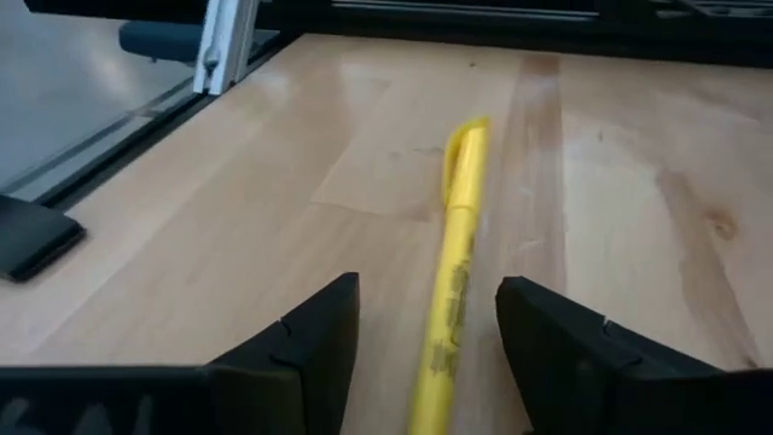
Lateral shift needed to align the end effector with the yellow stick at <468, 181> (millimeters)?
My estimate is 17 millimeters right.

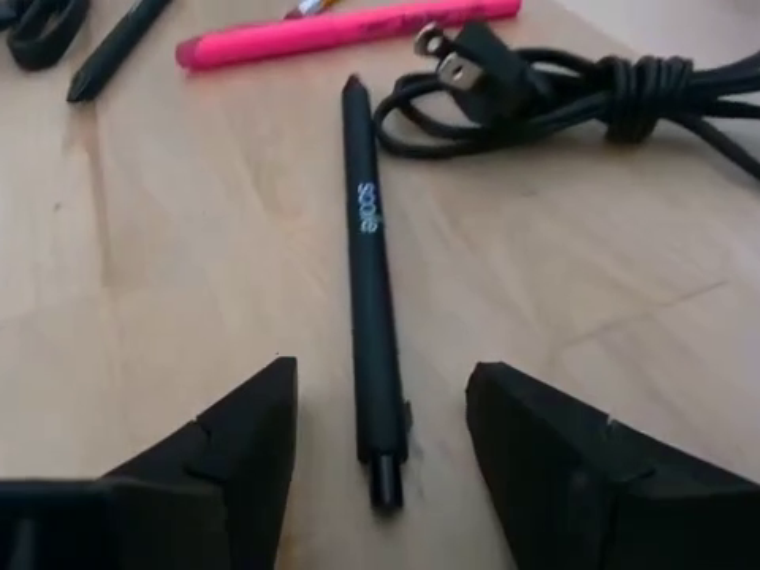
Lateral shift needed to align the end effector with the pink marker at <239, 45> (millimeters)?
My estimate is 47 millimeters left.

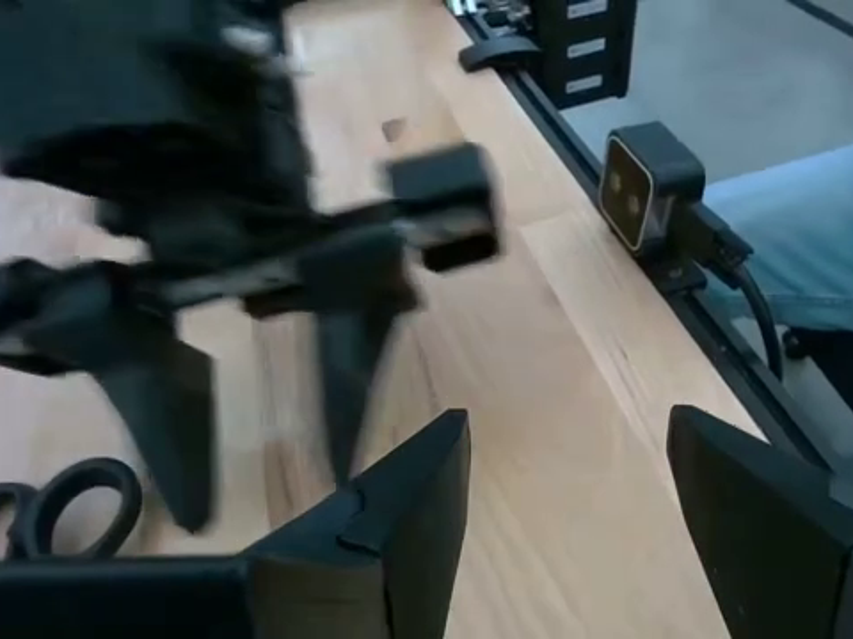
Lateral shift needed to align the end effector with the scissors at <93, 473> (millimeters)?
My estimate is 175 millimeters left.

